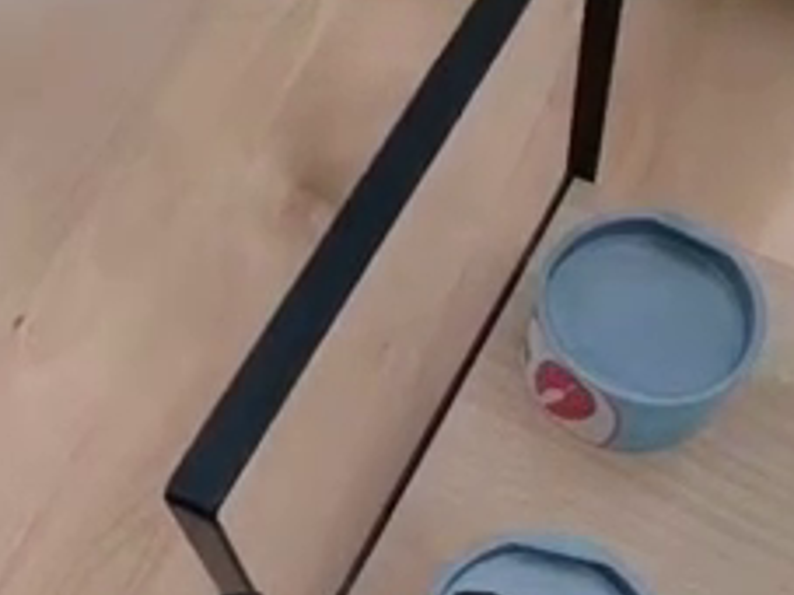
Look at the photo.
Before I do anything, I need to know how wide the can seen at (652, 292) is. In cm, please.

approx. 6.5 cm

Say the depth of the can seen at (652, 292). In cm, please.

approx. 32.9 cm

